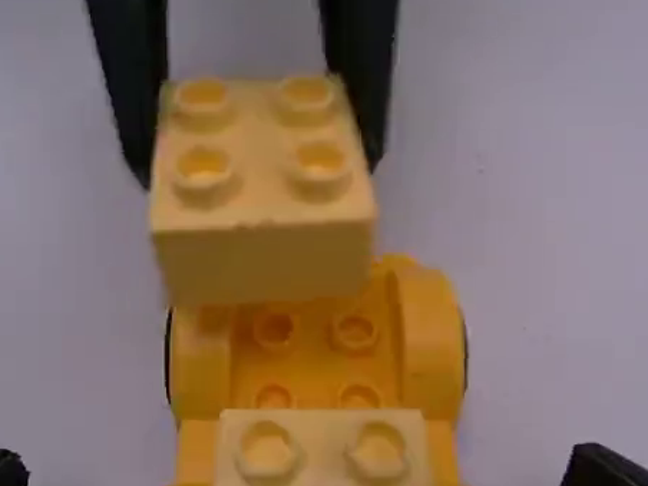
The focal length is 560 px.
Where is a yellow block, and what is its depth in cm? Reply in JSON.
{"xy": [384, 346], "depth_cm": 11.5}
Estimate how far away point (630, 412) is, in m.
0.130
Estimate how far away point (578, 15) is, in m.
0.244
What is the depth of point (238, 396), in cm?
10.9
